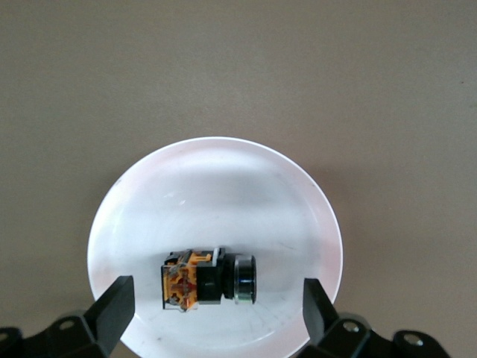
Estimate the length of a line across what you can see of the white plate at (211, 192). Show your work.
Actual size ≈ 18.1 cm
Edges: (88, 247), (341, 247)
Size in the image = 341 − 88 = 253 px
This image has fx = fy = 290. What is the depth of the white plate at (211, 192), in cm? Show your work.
Distance = focal length × actual size ÷ size in the image = 290 × 18.1 ÷ 253 = 20.7 cm
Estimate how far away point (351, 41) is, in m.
0.21
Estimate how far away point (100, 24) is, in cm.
20.1
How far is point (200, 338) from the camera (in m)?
0.23
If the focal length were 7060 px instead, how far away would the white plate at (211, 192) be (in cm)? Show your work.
Distance = focal length × actual size ÷ size in the image = 7060 × 18.1 ÷ 253 = 505.1 cm
